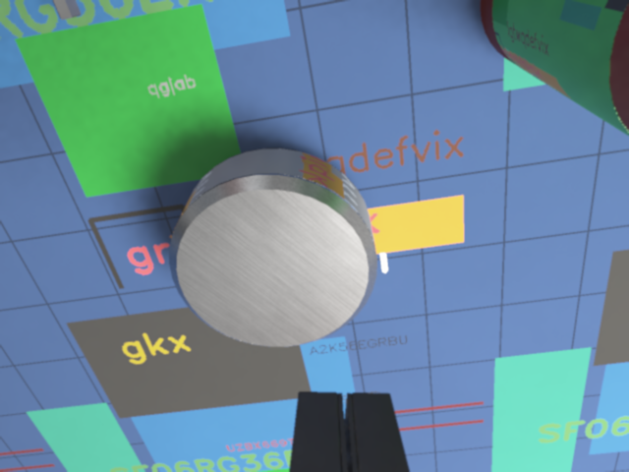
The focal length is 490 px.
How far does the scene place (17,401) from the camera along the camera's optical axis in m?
0.288

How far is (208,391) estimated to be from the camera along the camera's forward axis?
283 mm

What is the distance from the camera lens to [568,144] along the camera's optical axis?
0.670 ft

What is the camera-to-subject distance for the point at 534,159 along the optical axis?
0.208 metres

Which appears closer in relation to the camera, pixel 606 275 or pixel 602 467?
pixel 606 275

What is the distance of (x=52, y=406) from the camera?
0.952 feet

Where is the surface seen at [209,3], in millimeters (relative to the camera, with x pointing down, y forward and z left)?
(-84, 178, 38)

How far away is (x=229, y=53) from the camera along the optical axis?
0.186 meters

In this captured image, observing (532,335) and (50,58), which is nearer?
(50,58)

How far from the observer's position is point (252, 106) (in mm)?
197

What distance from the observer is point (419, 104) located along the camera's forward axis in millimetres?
196

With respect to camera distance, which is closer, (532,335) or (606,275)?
(606,275)

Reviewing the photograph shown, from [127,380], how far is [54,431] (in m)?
0.070

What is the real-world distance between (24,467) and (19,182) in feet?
0.701

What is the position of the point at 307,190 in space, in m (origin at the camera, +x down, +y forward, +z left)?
(-0.017, 0.179, 0.003)

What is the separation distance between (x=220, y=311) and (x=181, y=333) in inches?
2.56

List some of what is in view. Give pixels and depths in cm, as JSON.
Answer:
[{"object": "can", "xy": [274, 249], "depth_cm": 19.0}]

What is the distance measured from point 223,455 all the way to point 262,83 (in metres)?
0.237
